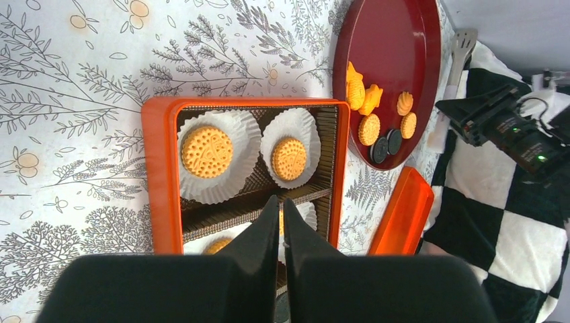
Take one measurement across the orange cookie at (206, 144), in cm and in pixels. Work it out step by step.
Physical span ≈ 4.6 cm
Edges: (206, 126), (206, 177)
Span in the image = 177 − 126 = 51 px
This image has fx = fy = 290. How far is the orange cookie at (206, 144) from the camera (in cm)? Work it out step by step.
Depth = focal length × physical span ÷ span in the image = 290 × 4.6 ÷ 51 = 26.2 cm
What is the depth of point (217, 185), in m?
0.280
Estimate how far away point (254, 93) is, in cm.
29.9
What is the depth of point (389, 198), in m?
0.573
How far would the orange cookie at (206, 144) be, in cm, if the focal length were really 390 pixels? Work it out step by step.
Depth = focal length × physical span ÷ span in the image = 390 × 4.6 ÷ 51 = 35.2 cm
